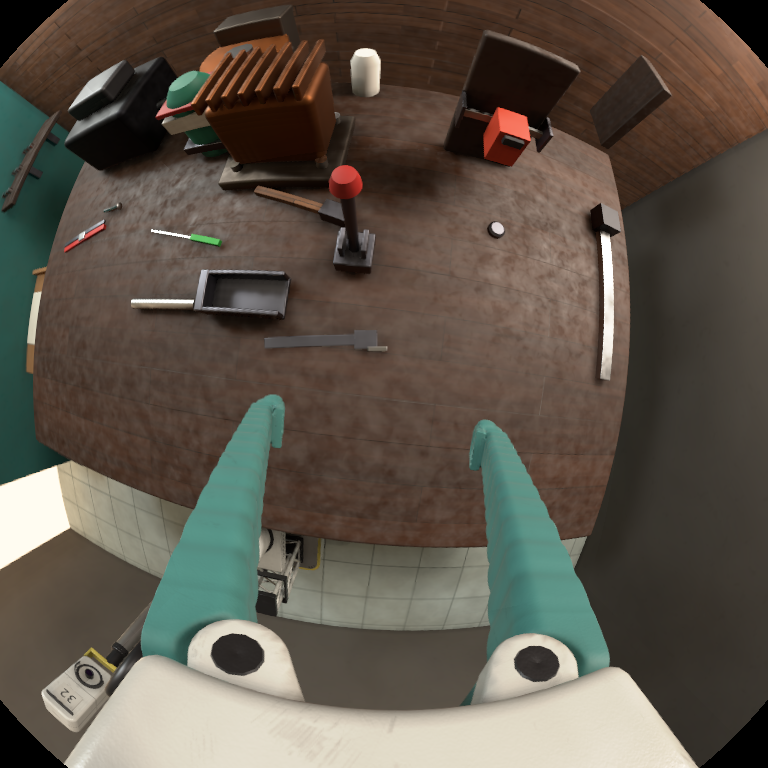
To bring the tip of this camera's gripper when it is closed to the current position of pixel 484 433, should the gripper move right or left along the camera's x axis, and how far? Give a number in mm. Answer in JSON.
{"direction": "right", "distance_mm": 96}

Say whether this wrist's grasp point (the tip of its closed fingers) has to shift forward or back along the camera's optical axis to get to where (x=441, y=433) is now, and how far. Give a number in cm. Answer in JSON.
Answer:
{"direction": "forward", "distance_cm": 51.4}

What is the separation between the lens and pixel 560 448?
32.82 inches

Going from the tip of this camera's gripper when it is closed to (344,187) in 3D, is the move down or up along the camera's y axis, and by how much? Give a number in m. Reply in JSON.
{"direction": "up", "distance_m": 0.357}

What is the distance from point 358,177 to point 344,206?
0.084m

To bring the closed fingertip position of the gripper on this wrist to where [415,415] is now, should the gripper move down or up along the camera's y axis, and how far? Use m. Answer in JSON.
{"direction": "down", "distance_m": 0.038}

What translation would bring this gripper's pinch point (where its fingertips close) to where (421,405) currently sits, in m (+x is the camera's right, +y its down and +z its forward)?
(0.107, 0.011, 0.507)

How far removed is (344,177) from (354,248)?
0.298 m

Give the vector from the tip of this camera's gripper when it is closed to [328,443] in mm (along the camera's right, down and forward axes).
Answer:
(-147, 116, 502)

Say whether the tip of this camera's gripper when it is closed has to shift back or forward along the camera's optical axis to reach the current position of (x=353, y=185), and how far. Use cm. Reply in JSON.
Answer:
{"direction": "forward", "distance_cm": 10.2}

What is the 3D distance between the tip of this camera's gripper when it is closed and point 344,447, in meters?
0.530

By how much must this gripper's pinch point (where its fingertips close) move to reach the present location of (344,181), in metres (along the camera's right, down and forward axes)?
(-0.056, -0.363, 0.091)

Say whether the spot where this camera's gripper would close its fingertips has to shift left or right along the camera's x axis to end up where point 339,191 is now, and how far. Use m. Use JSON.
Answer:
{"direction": "left", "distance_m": 0.065}

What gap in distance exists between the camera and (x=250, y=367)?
0.780 meters

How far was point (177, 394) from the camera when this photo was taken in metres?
0.774

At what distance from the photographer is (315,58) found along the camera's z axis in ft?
1.246

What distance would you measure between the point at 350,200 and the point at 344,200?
0.035ft

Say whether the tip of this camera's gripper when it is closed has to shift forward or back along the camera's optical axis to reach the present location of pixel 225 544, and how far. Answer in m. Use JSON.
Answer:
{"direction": "back", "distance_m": 0.232}

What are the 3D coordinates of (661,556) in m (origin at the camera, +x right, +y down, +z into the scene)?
(1.605, 0.997, 0.985)

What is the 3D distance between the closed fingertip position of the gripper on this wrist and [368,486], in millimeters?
570
